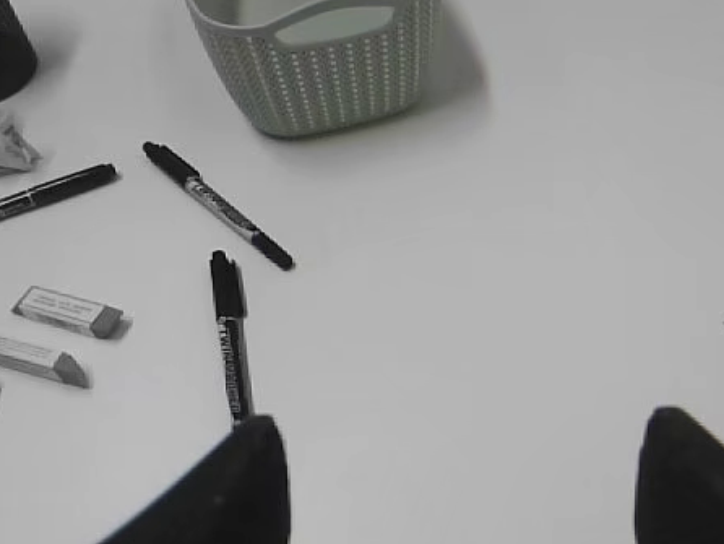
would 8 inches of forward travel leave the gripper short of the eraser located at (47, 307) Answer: yes
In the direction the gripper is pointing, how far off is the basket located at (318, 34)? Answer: Close to 42.5 centimeters.
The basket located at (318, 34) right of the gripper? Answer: no
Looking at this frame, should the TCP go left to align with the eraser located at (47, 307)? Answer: yes
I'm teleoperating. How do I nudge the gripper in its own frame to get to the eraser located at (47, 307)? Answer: It's 21.6 centimeters to the left, 10.3 centimeters down and 29.1 centimeters forward in the gripper's frame.
